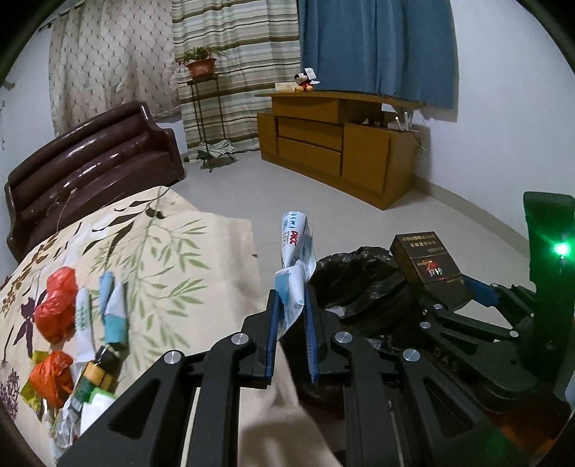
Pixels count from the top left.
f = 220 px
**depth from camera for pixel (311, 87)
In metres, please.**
1.341 metres

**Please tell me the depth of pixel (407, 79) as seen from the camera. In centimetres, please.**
108.4 centimetres

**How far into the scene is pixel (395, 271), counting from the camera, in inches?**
12.5 inches

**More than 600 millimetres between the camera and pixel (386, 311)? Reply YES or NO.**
NO

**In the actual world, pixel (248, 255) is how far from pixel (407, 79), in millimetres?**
1680 millimetres

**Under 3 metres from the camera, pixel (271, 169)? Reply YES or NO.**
YES

